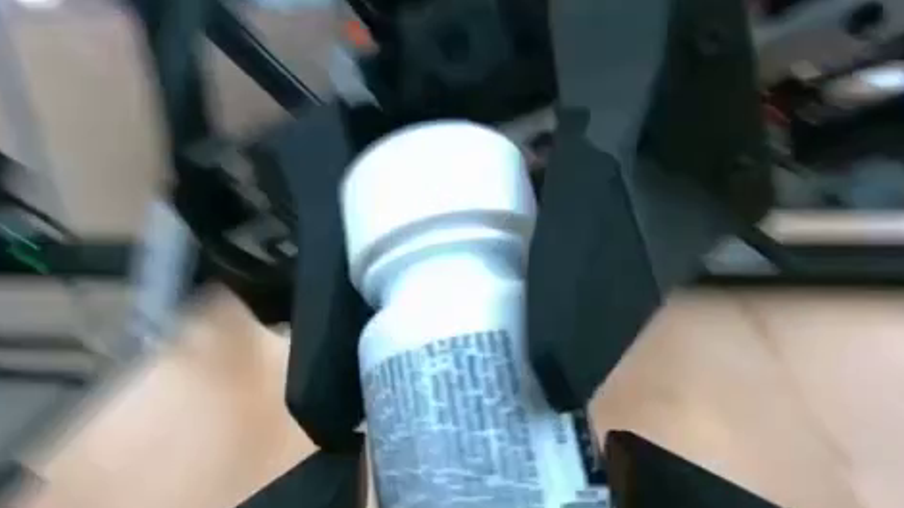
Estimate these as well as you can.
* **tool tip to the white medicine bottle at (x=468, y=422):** 1.1 inches.
